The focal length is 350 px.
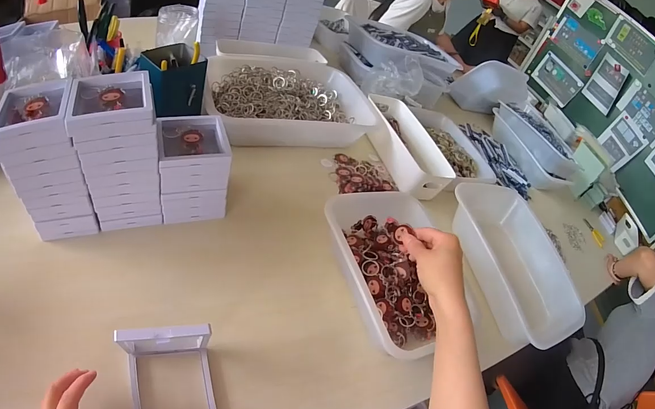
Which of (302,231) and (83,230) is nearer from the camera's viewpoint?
(83,230)

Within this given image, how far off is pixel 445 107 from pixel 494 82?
199 millimetres

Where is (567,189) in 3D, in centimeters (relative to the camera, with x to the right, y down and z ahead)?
(89.5, -9.0, 108.1)

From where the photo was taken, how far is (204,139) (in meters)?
0.43

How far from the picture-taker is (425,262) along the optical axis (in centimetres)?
39.2

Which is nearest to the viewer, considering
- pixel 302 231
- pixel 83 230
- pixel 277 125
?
pixel 83 230

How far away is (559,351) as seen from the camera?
712 mm

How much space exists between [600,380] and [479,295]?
0.50m

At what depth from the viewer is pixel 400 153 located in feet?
2.09

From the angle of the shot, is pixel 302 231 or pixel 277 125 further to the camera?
pixel 277 125

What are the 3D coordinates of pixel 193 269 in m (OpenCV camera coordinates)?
(-0.171, 0.081, 0.420)

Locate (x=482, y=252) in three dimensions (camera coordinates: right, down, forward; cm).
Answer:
(26.1, 7.3, 54.3)

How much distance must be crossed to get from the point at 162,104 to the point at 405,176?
1.425ft

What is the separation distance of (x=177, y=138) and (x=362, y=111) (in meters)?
0.40

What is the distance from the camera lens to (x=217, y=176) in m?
0.42

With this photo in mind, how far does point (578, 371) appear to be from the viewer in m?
0.63

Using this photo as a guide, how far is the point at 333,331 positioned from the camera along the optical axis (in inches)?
17.01

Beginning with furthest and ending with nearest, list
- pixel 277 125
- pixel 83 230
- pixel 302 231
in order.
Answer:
pixel 277 125
pixel 302 231
pixel 83 230

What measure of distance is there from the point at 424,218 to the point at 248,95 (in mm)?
378

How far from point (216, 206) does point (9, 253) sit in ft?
1.06

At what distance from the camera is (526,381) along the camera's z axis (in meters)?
0.77

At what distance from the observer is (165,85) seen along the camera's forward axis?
50.3 centimetres
